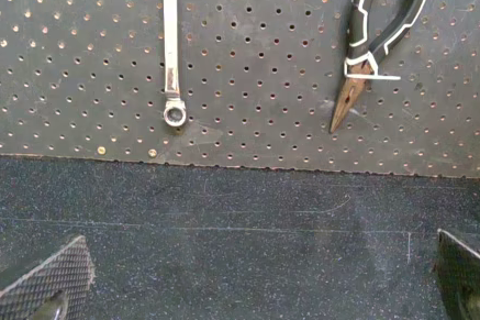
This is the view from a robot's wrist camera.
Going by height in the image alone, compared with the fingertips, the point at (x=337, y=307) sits lower.
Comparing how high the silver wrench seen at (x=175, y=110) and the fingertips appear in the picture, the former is higher.
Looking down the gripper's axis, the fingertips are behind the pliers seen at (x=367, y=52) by 10 in.
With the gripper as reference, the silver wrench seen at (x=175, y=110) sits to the left.
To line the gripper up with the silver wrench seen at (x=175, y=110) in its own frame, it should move 4 in to the left and 3 in down.
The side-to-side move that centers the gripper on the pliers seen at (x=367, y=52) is 3 in to the right.
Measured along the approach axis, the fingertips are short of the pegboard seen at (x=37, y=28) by 9 in.
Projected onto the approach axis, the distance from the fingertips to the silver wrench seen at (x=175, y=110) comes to 9 in.
